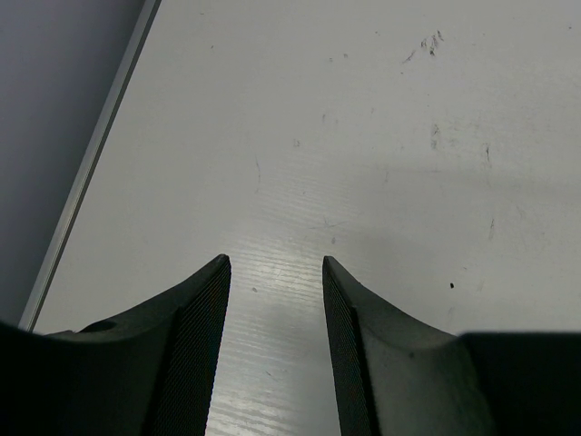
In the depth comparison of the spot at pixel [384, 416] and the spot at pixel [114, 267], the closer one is the spot at pixel [384, 416].
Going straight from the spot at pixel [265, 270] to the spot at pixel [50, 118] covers 8.7 inches.
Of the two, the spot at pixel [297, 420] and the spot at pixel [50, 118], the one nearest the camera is the spot at pixel [297, 420].
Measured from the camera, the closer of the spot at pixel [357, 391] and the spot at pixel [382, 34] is the spot at pixel [357, 391].
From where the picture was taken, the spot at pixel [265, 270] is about 9.9 inches away.
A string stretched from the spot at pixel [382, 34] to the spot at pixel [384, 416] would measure 12.1 inches.
